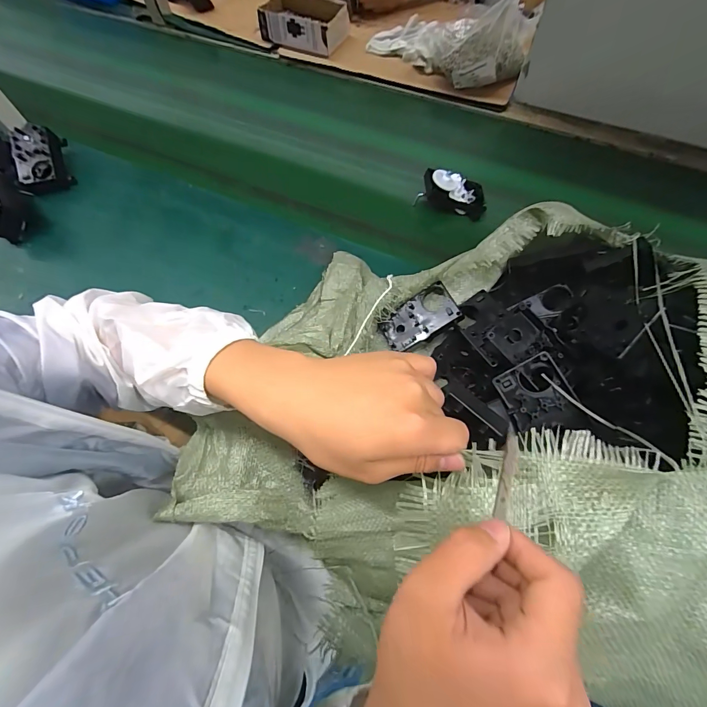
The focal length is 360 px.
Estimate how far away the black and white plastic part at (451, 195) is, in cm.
58.0
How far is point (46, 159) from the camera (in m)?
0.602
